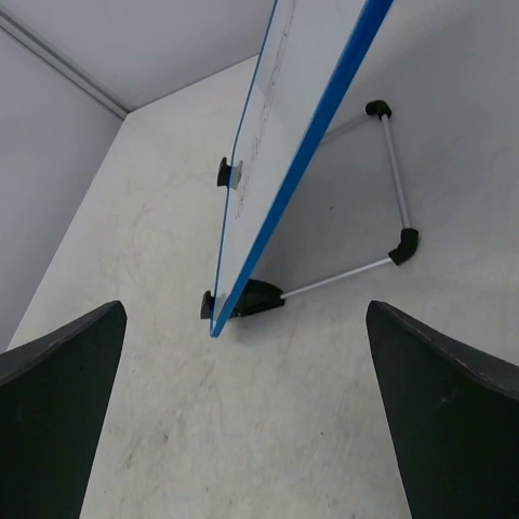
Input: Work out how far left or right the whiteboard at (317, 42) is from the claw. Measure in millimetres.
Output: Probably 26 mm right.
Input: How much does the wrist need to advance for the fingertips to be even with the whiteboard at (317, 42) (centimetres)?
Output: Something like 7.2 cm.
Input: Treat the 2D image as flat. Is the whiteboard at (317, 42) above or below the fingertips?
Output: The whiteboard at (317, 42) appears above the fingertips in the 2D image.
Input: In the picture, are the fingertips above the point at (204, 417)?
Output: Yes.
